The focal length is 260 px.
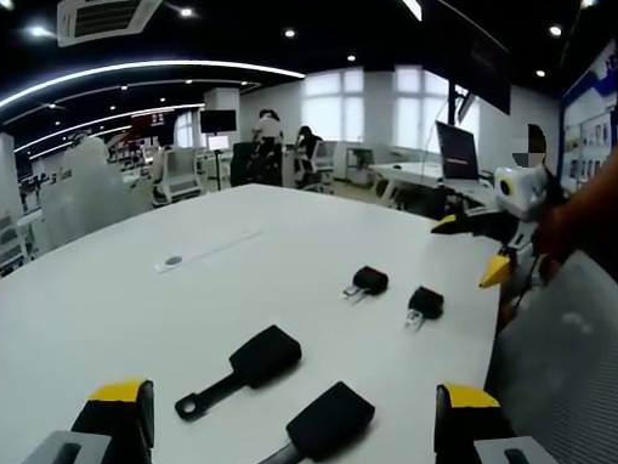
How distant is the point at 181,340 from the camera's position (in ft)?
0.966

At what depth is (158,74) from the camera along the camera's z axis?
3792 mm

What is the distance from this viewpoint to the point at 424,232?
66.6 cm

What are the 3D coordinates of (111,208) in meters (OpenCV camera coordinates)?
(-0.880, -0.136, 0.905)

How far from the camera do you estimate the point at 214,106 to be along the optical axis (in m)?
5.636

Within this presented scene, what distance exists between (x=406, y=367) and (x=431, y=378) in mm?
36

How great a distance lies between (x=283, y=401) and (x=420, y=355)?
18.0 cm

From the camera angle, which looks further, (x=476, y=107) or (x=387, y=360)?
(x=476, y=107)

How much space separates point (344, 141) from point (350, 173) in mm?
722

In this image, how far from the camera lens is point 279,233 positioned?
0.638 metres

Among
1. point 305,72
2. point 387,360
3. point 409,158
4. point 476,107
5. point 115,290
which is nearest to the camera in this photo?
point 387,360

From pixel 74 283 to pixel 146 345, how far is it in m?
0.339

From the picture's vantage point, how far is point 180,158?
8.394 ft

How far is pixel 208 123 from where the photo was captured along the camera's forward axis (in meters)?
3.124

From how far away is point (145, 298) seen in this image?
0.376 meters

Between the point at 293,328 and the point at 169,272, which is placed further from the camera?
the point at 169,272

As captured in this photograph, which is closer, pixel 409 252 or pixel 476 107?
pixel 409 252

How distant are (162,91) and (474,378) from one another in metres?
6.990

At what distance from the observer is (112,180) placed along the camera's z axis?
92.5 cm

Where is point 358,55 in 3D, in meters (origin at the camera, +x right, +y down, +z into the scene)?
(1.020, -3.488, 4.123)

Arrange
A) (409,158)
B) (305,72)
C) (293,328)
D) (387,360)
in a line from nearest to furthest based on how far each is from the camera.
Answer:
1. (387,360)
2. (293,328)
3. (409,158)
4. (305,72)

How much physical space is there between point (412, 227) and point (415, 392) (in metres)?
0.533

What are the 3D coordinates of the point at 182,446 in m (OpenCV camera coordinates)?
(-0.118, 0.201, 0.158)
